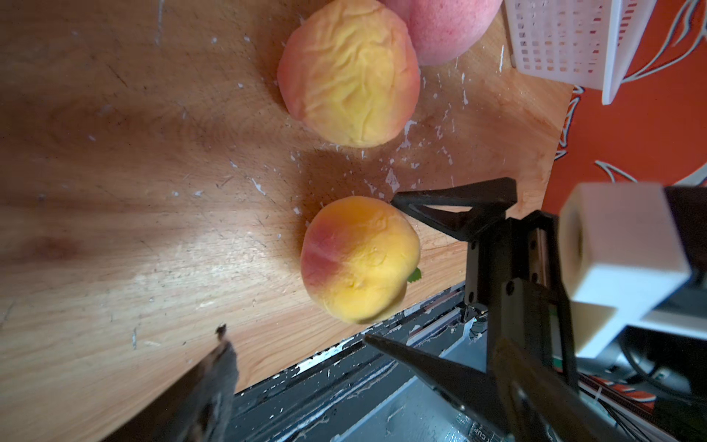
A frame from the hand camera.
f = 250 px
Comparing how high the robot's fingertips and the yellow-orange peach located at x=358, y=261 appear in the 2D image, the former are lower.
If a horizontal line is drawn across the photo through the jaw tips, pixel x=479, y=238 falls above it.
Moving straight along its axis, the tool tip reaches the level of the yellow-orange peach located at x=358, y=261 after 48 mm.
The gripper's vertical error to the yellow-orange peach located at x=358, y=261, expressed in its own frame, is 5 mm up.
